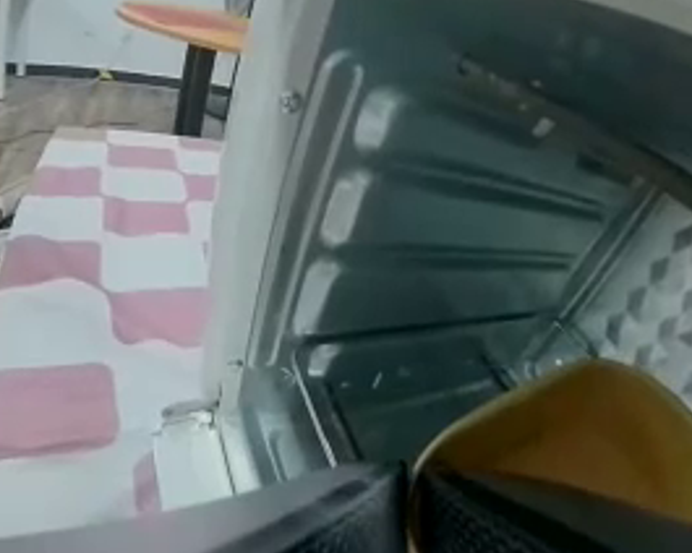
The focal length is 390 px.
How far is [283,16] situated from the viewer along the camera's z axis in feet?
0.334

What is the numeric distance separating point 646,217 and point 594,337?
0.095 meters

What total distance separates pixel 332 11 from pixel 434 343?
18.1cm

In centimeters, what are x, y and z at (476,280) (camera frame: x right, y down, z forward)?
(7.0, 0.2, 20.3)

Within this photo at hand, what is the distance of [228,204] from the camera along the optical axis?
0.472 feet

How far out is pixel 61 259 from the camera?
296 millimetres

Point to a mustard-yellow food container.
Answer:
(630,444)

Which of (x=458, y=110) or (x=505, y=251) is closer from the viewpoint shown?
(x=458, y=110)

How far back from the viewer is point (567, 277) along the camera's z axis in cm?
24.2

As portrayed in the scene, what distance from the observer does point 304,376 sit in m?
0.200

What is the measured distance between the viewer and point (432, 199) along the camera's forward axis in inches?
6.07

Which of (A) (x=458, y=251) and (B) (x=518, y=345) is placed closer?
(A) (x=458, y=251)

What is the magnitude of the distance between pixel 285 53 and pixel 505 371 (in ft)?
0.864

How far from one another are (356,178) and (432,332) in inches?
4.55

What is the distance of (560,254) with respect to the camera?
0.217 m

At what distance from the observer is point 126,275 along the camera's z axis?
1.012 ft

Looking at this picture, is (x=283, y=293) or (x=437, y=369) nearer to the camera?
(x=283, y=293)

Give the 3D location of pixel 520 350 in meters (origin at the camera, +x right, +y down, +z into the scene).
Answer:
(0.134, 0.059, 0.281)
